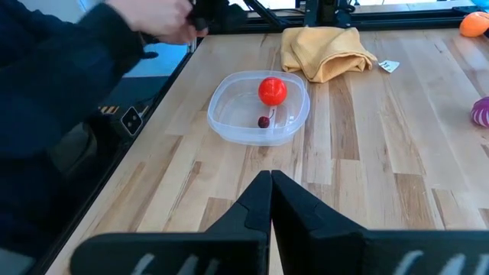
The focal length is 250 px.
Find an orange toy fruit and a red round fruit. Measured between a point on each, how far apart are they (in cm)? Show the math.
Orange toy fruit: at (474, 25), depth ~ 58.9 cm
Red round fruit: at (272, 90), depth ~ 45.6 cm
Offset in the image plane ~ 52.9 cm
Depth offset = 58.9 - 45.6 = 13.3 cm
Distance = sqrt(offset in the image plane**2 + depth offset**2) = sqrt(52.9**2 + 13.3**2) = 54.5 cm
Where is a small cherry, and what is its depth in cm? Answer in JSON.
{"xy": [263, 121], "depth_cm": 44.9}
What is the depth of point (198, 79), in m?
0.605
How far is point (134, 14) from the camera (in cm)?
32.8
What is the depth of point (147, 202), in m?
0.379
